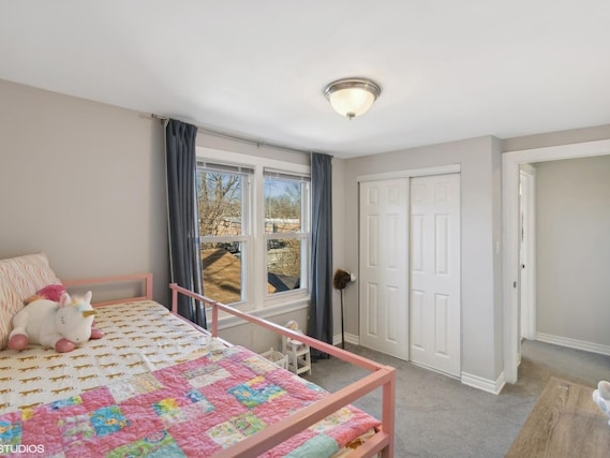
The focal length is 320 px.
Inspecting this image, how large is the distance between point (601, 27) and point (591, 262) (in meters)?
3.27

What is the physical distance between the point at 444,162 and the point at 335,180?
49.5 inches

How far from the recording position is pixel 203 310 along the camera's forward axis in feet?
8.09

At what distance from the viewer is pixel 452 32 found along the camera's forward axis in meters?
1.35

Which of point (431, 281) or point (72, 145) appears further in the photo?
point (431, 281)

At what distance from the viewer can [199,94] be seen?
1984 mm

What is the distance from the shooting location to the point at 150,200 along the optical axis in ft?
7.74

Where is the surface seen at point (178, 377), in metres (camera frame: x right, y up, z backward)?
(-0.51, -0.59, -1.26)

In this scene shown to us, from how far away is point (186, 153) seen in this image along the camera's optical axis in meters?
2.42

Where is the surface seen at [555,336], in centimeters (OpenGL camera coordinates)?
(300, -129, -386)

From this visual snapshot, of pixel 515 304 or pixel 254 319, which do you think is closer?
pixel 254 319

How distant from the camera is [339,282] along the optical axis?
3.79 metres

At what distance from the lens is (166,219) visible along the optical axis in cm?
241

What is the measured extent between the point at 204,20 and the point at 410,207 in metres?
2.71

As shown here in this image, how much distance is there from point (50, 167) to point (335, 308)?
3.06m

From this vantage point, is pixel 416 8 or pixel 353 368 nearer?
pixel 416 8

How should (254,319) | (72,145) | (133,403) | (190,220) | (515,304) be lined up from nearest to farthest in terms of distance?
1. (133,403)
2. (254,319)
3. (72,145)
4. (190,220)
5. (515,304)

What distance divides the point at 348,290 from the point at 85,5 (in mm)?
3503

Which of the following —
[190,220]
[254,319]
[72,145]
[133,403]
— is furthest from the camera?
[190,220]

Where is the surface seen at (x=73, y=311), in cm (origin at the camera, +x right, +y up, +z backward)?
(-111, -40, -149)

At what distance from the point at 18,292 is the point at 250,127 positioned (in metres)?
1.86

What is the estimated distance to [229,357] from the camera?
56.7 inches

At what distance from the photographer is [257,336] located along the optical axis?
303 centimetres
